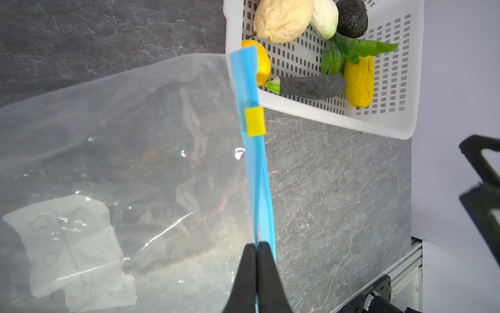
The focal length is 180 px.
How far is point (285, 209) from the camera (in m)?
0.309
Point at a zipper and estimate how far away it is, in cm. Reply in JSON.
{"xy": [251, 162], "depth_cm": 9.5}
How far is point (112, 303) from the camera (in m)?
0.197
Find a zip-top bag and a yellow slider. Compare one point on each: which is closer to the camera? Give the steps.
Zip-top bag: pixel (135, 149), depth ≈ 20.3 cm
Yellow slider: pixel (254, 121), depth ≈ 9.0 cm
Depths: 9.0 < 20.3
Closer to the camera: yellow slider
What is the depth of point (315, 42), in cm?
32.3
